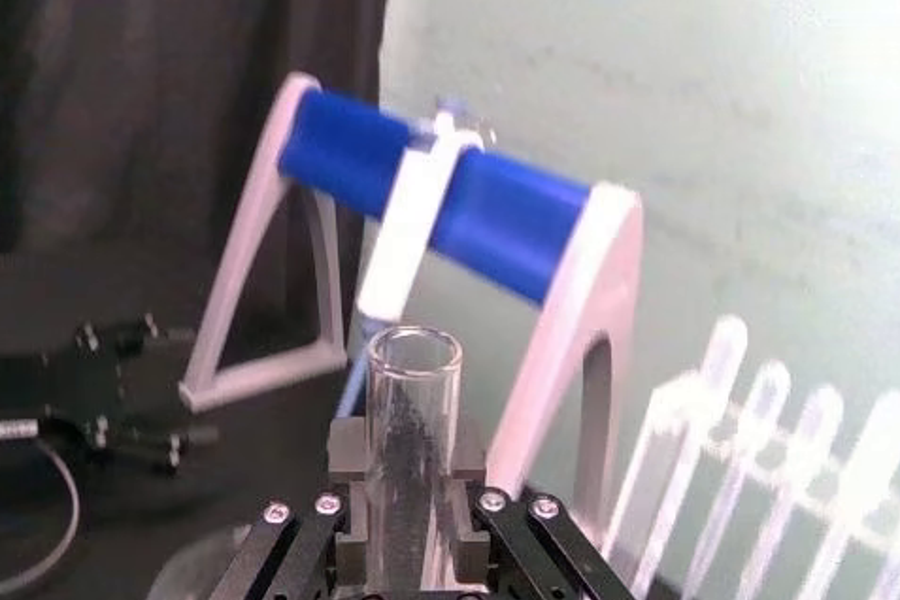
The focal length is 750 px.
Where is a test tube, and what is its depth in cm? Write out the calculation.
Pixel: (412, 359)
Opposite edges: (369, 458), (450, 461)
Apparent size = √((450 - 369)² + (461 - 458)²) = 81 px
Actual size ≈ 1.5 cm
Distance = focal length × actual size / apparent size = 750 × 1.5 / 81 = 13.9 cm
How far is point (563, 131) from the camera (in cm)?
83.7
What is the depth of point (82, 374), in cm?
43.9
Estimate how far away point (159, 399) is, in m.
0.62
